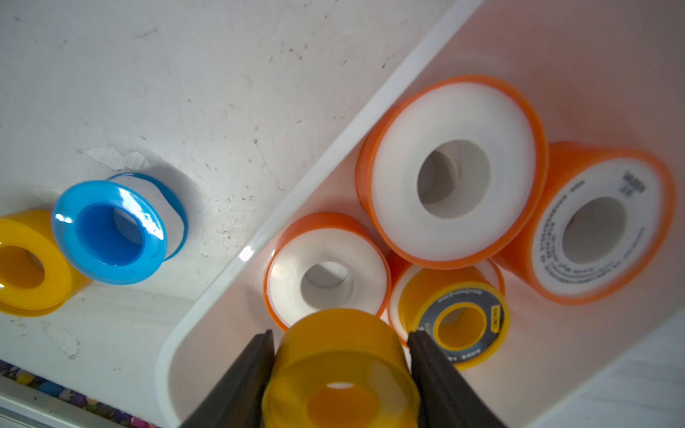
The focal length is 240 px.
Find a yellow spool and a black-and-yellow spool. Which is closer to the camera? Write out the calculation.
Yellow spool: at (334, 364), depth ~ 7.9 cm
Black-and-yellow spool: at (453, 305), depth ~ 12.4 cm
Compare the depths: 7.9 < 12.4
Closer: yellow spool
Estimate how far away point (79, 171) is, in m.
0.136
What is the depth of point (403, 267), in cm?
13.6
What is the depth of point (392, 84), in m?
0.074
